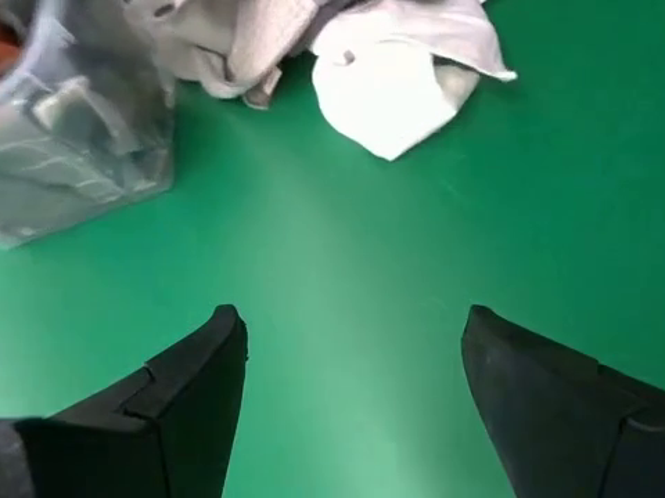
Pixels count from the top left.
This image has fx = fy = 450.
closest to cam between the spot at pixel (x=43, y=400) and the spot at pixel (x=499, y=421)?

spot at pixel (x=499, y=421)

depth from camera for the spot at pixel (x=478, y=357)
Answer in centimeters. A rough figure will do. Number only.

10

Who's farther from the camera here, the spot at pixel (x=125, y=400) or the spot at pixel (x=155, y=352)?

spot at pixel (x=155, y=352)

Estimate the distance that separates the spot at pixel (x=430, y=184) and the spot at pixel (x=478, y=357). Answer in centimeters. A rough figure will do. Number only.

24

